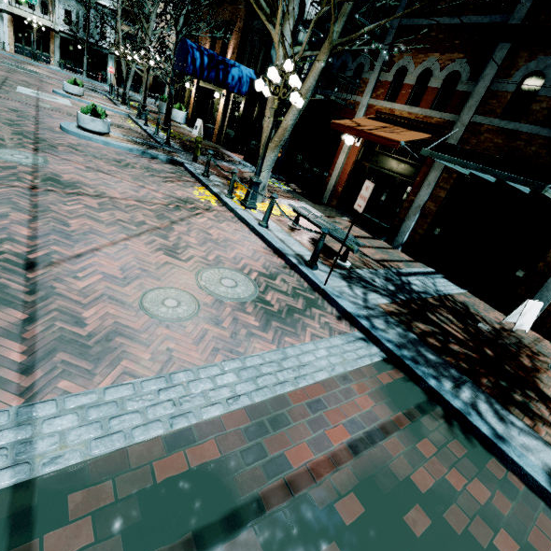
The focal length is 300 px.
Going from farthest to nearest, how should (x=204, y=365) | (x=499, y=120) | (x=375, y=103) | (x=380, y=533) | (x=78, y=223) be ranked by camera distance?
1. (x=375, y=103)
2. (x=499, y=120)
3. (x=78, y=223)
4. (x=204, y=365)
5. (x=380, y=533)

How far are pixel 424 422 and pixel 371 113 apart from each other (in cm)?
1129

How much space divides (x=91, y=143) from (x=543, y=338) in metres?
14.0

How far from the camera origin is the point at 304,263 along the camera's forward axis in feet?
20.5

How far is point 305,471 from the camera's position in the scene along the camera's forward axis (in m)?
2.60

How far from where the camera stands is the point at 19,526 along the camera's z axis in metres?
1.78

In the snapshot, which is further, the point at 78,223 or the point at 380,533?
the point at 78,223

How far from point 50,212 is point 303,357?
15.8 feet

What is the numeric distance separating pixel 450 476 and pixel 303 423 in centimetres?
158

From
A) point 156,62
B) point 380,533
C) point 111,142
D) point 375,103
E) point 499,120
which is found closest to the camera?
point 380,533

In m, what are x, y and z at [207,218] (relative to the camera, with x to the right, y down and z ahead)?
(-1.63, -1.40, 7.23)

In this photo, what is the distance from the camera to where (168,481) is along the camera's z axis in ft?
7.26

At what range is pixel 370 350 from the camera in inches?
177

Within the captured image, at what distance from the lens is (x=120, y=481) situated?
6.96 feet

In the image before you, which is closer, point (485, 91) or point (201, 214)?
point (201, 214)

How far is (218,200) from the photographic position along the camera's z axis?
874cm

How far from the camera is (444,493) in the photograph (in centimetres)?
283

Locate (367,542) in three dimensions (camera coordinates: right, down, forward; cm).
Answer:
(70, 201, 228)

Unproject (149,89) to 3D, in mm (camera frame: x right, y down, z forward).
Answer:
(-16120, -23973, 38254)

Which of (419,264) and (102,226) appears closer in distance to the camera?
(102,226)

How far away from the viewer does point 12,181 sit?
562 cm

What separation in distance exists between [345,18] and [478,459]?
892 centimetres

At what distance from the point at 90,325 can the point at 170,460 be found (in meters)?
1.74
